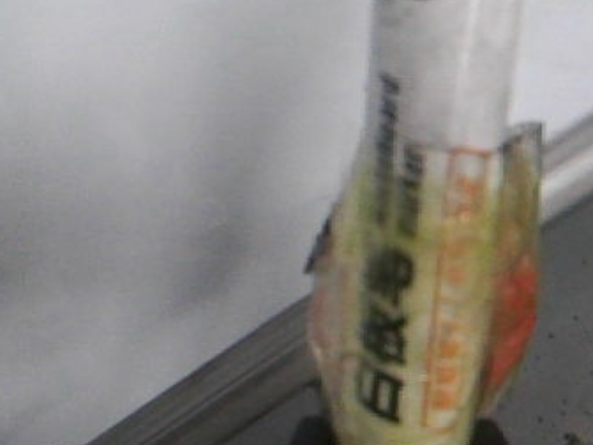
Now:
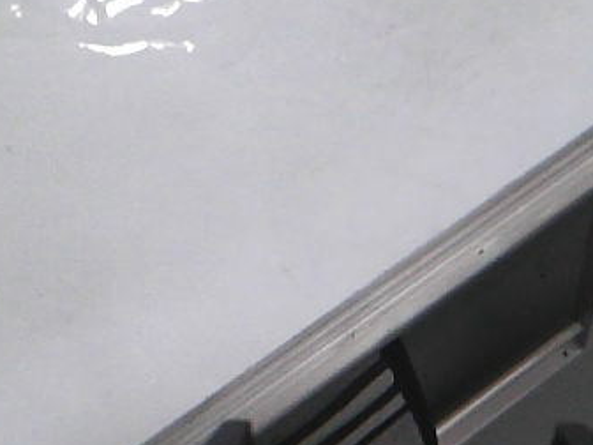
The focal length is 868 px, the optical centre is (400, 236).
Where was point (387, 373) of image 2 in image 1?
hidden
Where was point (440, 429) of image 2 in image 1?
hidden
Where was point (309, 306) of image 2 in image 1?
hidden
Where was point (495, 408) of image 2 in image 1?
hidden
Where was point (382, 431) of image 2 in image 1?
hidden
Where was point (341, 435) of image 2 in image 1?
hidden
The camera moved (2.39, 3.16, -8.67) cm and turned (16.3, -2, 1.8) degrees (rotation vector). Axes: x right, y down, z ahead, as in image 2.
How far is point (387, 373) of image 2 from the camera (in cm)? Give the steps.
In image 1: hidden, so can't triangulate
Depth by eye: about 42.5 cm
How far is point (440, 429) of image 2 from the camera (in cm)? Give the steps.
In image 1: hidden, so can't triangulate
Depth by eye: about 64.2 cm
